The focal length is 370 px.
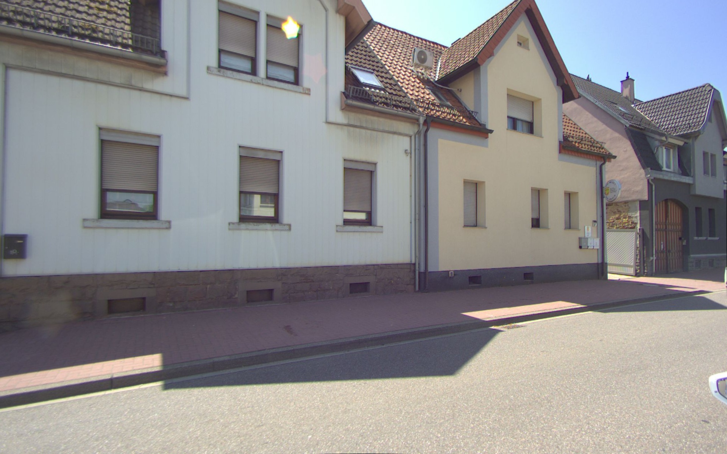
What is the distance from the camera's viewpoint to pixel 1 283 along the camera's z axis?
586cm

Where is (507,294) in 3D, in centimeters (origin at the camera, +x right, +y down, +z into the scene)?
(360, 158, 953)

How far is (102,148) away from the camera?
22.0 feet

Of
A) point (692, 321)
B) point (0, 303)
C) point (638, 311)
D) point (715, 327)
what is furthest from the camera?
point (638, 311)

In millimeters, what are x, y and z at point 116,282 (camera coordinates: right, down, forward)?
(-4451, 896, 6631)

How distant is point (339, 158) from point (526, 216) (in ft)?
22.7

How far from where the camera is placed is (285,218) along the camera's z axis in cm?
826

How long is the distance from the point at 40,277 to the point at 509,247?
11.4m

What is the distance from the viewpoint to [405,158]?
9.98 m

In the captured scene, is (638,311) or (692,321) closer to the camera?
(692,321)

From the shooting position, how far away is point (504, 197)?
11.8m

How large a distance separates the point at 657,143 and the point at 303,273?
1892 cm

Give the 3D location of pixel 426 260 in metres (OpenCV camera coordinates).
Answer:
(1.63, 0.82, 10.12)

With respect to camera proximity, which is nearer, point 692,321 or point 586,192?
point 692,321

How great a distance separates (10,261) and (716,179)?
29.3 m

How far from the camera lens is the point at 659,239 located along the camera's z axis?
18023mm

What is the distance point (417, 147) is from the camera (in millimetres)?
10034

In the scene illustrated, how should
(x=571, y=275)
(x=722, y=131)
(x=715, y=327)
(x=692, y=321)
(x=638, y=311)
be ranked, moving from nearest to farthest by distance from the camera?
(x=715, y=327)
(x=692, y=321)
(x=638, y=311)
(x=571, y=275)
(x=722, y=131)

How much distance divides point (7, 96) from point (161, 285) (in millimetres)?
3722

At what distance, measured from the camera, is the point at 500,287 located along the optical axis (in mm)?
10645

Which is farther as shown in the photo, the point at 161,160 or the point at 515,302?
the point at 515,302

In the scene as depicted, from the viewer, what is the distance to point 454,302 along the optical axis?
27.1ft

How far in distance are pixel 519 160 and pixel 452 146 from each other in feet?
9.82
